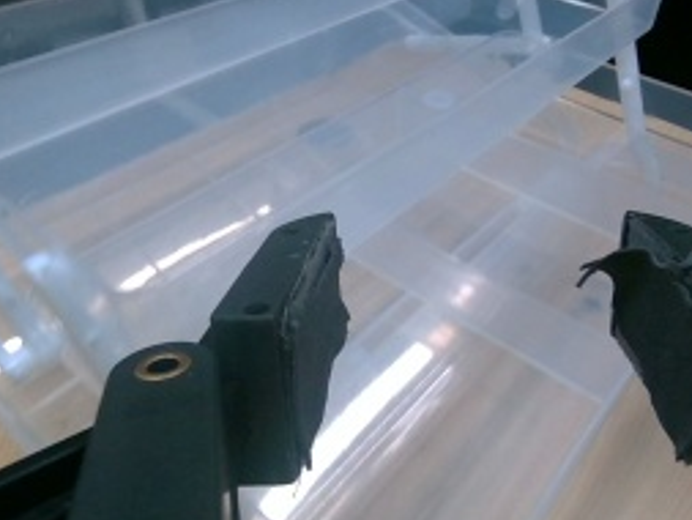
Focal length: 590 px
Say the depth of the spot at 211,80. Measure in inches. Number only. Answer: 10.3
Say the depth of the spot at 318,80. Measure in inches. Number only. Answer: 11.4
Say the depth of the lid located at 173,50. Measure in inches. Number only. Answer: 9.8
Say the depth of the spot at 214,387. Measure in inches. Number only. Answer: 2.8
